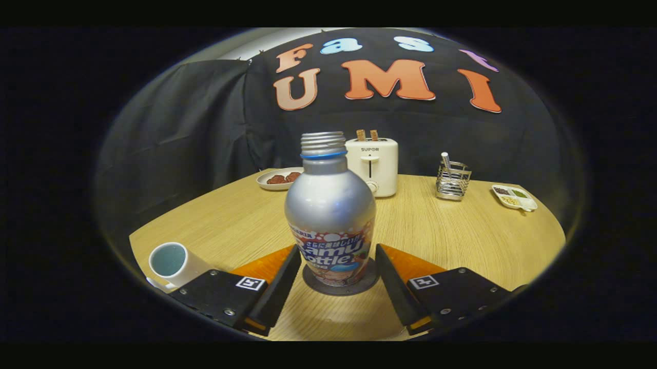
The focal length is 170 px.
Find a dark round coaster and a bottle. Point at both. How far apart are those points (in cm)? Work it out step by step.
Dark round coaster: at (363, 285), depth: about 15.2 cm
Bottle: at (329, 200), depth: about 10.1 cm
Difference across the image: about 11.5 cm
Depth difference = 15.2 - 10.1 = 5.1 cm
Straight-line distance = sqrt(difference across the image^2 + depth difference^2) = sqrt(11.5^2 + 5.1^2) = 12.6 cm
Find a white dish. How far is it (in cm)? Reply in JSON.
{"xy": [265, 185], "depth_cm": 49.3}
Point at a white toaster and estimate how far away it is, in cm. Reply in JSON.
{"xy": [372, 155], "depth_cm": 36.7}
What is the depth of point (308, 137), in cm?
10.1
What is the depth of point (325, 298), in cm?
14.9
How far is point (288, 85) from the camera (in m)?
0.704
